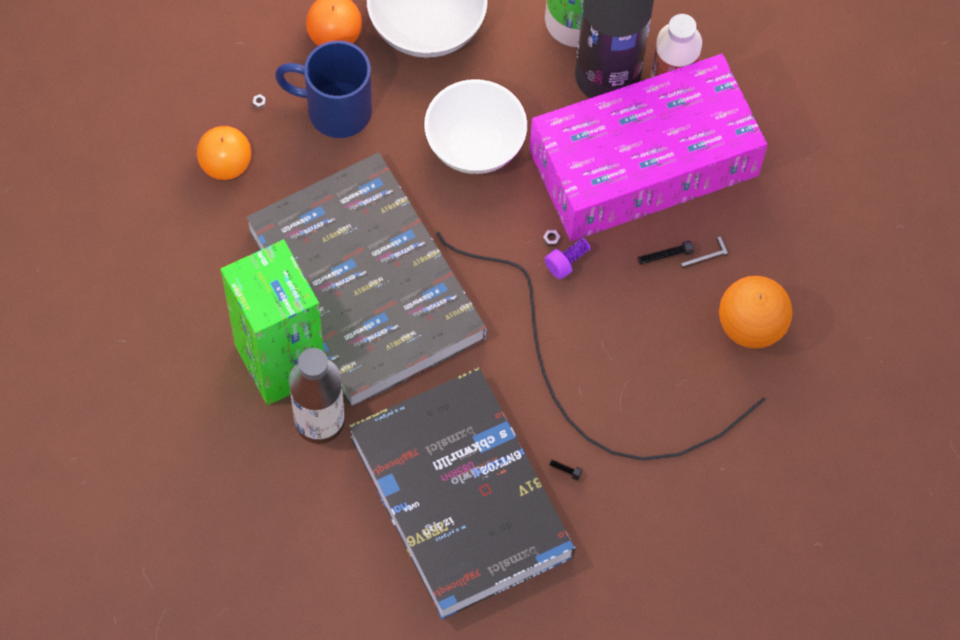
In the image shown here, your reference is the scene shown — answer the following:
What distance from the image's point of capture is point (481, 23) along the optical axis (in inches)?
107.58

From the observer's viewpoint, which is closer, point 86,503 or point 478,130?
point 86,503

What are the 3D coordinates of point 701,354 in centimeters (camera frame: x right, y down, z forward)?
(24.2, 3.8, 262.3)

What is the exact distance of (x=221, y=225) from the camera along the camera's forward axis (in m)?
2.673

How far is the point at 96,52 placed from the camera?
275.7 cm

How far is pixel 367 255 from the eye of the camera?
2.625m

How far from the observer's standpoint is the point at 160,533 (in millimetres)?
2528

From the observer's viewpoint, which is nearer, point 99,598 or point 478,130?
point 99,598

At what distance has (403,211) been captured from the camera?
2.648 meters

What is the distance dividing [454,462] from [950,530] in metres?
0.532

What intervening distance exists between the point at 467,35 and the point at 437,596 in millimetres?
673

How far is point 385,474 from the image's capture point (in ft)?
8.275

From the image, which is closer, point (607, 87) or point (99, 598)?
point (99, 598)

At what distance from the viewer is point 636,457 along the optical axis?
8.432 feet

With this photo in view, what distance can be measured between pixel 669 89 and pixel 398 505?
0.561m

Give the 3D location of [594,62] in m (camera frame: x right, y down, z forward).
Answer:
(0.127, -0.287, 2.671)

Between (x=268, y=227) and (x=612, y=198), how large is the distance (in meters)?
0.379
